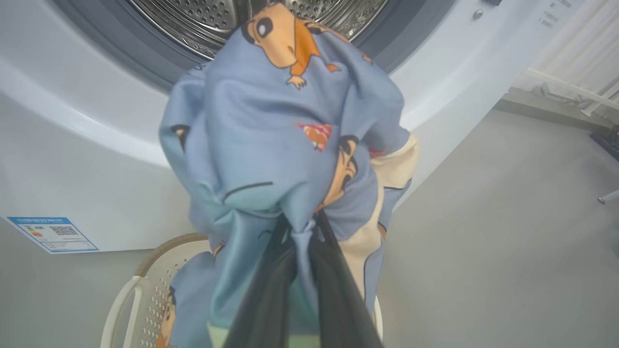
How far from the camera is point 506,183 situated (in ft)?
2.637

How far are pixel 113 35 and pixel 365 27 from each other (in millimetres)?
218

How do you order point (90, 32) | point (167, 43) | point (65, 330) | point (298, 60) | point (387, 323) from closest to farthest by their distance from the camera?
point (298, 60) → point (90, 32) → point (167, 43) → point (65, 330) → point (387, 323)

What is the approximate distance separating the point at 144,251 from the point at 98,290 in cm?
7.7

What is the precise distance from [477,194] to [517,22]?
0.651m

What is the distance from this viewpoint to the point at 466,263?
543 millimetres

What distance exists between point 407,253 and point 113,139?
0.550m

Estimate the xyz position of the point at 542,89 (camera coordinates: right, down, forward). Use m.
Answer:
(1.303, -0.432, 1.270)

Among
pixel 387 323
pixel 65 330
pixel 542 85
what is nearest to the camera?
pixel 65 330

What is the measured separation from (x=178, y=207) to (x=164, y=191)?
1.46 inches

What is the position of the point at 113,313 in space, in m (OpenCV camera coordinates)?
(-0.190, 0.143, 0.222)

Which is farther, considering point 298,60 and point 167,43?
point 167,43

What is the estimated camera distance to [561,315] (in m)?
0.515

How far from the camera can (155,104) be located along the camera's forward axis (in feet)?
0.689

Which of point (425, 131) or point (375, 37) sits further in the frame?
point (425, 131)

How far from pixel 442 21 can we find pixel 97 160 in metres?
0.348

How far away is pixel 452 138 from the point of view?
0.325 meters

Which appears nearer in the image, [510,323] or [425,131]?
[425,131]

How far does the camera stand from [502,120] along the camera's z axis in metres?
1.162

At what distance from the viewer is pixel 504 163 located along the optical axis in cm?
88.4

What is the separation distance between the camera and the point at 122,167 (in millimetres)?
235

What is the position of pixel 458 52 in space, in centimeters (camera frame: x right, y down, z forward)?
(15.4, -11.8, 24.1)

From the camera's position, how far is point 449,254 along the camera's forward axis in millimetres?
550
